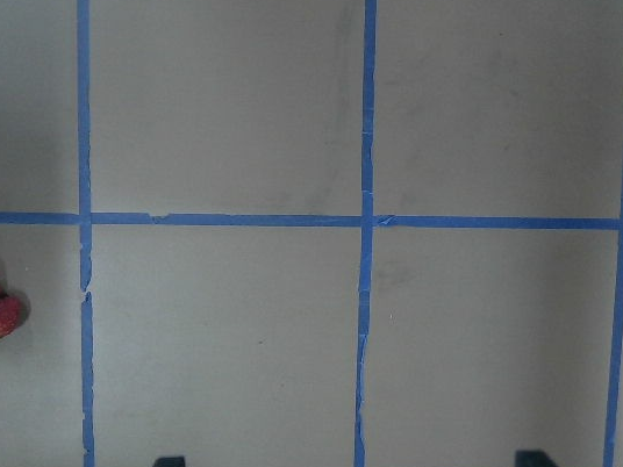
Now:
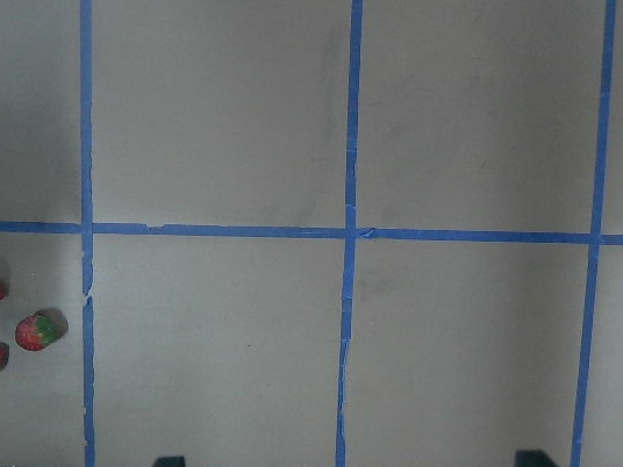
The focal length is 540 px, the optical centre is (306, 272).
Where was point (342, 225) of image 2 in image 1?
[358, 213]
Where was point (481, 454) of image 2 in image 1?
[509, 456]
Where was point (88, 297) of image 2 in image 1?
[87, 293]
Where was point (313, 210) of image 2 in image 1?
[327, 197]
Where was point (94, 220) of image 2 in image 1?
[93, 209]
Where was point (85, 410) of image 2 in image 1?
[84, 415]
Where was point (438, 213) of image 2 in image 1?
[460, 198]
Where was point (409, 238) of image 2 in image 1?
[429, 226]
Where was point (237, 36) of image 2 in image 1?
[245, 12]
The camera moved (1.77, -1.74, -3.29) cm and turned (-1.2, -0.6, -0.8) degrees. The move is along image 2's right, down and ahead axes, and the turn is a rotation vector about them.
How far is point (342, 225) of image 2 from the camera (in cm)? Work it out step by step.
In image 1: (358, 213)
Lens distortion: small
Without the rotation = (358, 213) rotated by (1.2, 0.6, 0.8) degrees = (365, 202)
Shift in x = 365 - 342 = 23 px
Pixels from centre = 365 - 306 = 59 px
Depth = (focal length * move right - pixels from centre * move ahead) / shift = (540 * 1.77 - 59 * (-3.29)) / 23 = (955.8 - (-194.11)) / 23 = 1149.91 / 23 = 50.0 cm
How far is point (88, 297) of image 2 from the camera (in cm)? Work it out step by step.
In image 1: (87, 293)
Lens distortion: small
Without the rotation = (87, 293) rotated by (1.2, 0.6, 0.8) degrees = (93, 279)
Shift in y = 279 - 297 = -18 px
Pixels from centre = 279 - 272 = 7 px
Depth = (focal length * move down - pixels from centre * move ahead) / shift = (540 * (-1.74) - 7 * (-3.29)) / (-18) = (-939.6 - (-23.03)) / (-18) = -916.57 / (-18) = 50.9 cm
